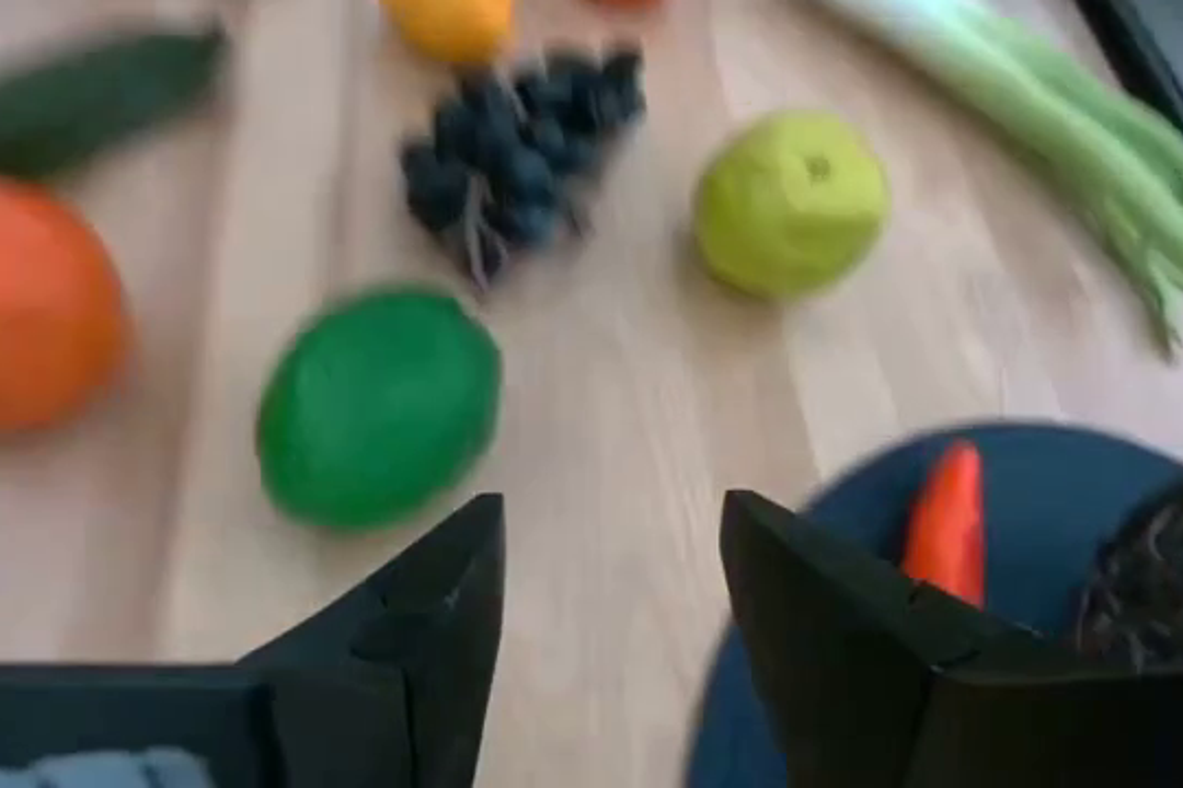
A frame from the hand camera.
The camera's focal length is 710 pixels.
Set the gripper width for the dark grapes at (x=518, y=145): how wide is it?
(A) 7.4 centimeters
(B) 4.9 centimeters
A
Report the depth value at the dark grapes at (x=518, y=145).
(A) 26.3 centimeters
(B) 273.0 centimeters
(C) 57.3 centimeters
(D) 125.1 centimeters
A
